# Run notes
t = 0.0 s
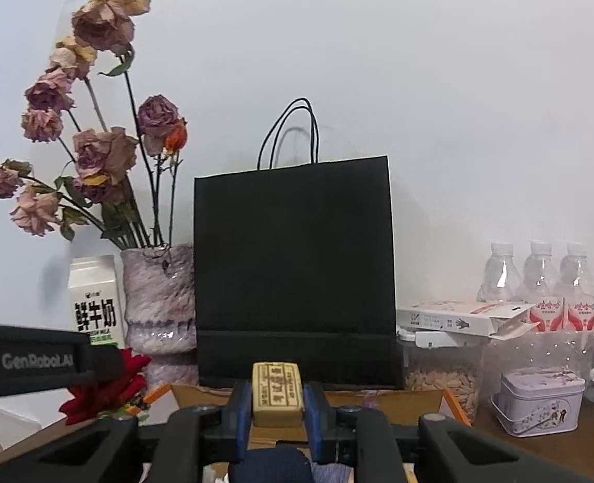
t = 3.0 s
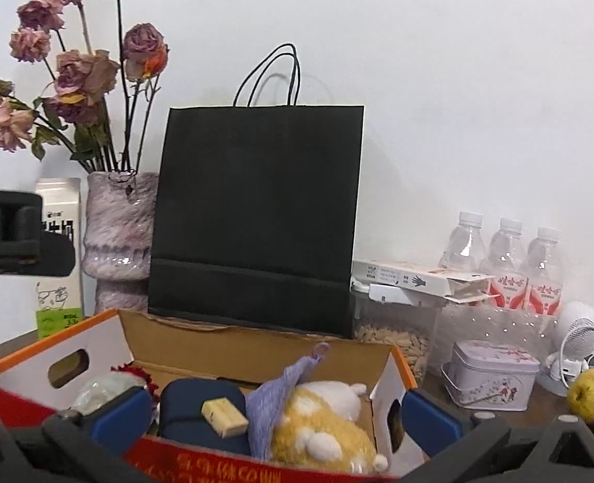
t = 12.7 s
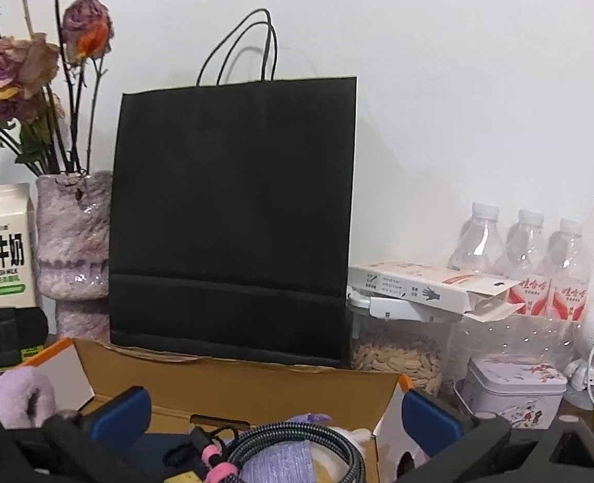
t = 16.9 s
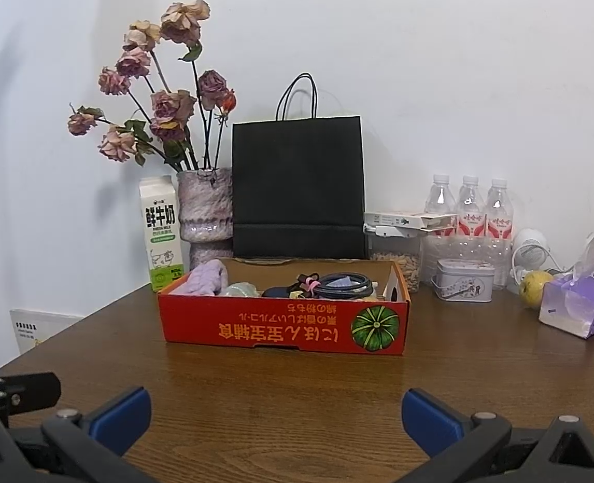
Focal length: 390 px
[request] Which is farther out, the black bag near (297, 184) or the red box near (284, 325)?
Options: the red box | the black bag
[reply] the black bag
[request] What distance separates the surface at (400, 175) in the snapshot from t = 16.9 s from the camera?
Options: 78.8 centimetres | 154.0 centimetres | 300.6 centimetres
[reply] 78.8 centimetres
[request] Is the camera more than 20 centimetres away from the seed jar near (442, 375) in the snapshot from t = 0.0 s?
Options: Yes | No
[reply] Yes
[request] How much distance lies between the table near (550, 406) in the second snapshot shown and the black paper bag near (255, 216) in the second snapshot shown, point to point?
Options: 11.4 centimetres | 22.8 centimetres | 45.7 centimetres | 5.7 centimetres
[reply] 45.7 centimetres
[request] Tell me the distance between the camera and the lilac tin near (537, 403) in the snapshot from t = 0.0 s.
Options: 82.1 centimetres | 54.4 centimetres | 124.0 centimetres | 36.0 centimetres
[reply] 36.0 centimetres
